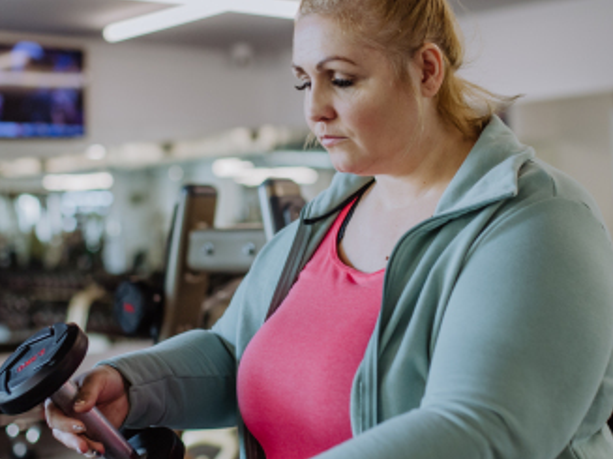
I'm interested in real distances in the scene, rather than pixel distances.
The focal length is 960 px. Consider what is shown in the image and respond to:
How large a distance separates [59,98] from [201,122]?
4.38 ft

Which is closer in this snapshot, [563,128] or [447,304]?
[447,304]

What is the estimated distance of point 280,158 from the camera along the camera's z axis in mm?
8199

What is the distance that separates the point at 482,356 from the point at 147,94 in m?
7.30

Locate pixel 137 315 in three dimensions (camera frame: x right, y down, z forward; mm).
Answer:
(-490, 250, 2759)

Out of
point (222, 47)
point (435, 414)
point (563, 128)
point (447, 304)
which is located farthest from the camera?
point (222, 47)

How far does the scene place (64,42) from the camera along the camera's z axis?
751 cm

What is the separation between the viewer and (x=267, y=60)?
8.46m

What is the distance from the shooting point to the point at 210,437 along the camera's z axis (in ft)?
13.9

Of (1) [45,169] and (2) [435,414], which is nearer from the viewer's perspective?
(2) [435,414]

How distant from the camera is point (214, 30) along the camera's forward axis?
24.3ft

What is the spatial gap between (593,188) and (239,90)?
3233mm

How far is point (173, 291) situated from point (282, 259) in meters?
1.53

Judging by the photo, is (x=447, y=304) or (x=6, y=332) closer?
(x=447, y=304)

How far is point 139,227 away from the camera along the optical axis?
817cm

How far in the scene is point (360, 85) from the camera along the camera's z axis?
3.59 ft

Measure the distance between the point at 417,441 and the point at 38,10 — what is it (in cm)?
630

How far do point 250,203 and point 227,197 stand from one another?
0.36 metres

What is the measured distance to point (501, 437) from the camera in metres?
0.80

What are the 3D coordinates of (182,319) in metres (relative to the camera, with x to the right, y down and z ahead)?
(-0.36, 0.26, 2.78)

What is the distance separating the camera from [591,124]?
6621 millimetres

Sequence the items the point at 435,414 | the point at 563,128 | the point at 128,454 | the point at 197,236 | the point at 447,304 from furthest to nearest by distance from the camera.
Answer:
the point at 563,128 → the point at 197,236 → the point at 128,454 → the point at 447,304 → the point at 435,414

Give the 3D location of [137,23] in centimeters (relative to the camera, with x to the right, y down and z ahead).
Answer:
(-116, -142, 655)
